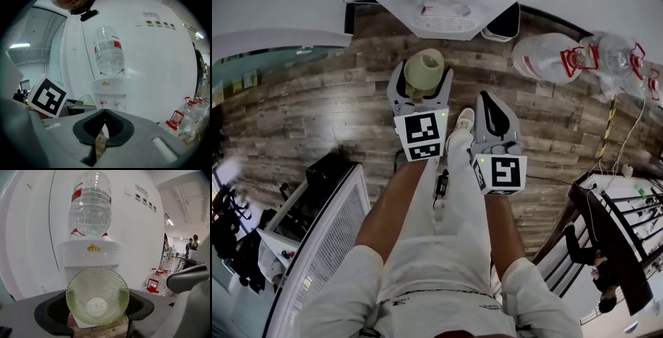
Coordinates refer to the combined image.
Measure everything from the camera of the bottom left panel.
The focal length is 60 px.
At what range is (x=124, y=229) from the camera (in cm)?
62.0

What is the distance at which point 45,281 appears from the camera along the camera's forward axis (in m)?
0.40

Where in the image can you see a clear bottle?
(89, 203)

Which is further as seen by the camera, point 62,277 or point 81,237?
point 81,237

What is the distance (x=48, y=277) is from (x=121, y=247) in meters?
0.68

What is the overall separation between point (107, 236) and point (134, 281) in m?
0.77

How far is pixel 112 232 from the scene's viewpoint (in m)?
0.58

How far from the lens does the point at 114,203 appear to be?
0.53 m

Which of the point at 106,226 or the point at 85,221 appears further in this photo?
the point at 106,226

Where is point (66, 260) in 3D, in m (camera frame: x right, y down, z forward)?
(-0.150, 0.023, 0.211)

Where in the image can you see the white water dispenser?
[91,254]

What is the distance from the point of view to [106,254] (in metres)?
0.26

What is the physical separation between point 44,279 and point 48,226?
503 mm

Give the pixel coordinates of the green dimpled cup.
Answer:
[97, 295]

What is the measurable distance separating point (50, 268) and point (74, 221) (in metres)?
0.47

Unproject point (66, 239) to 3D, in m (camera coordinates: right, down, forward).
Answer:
(-0.306, -0.122, 0.433)

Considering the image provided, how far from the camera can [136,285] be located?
2.914 ft

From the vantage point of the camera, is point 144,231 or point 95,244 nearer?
point 95,244

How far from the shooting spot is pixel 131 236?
666 millimetres

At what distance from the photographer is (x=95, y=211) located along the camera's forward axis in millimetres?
263
